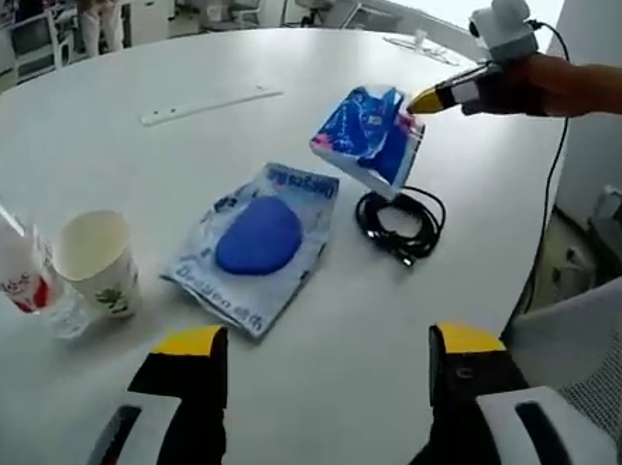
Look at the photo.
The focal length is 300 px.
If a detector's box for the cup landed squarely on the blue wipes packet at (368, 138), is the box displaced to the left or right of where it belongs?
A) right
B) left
A
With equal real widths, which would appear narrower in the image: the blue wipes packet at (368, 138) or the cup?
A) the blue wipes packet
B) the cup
A
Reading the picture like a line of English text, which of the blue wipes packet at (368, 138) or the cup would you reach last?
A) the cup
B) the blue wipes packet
B
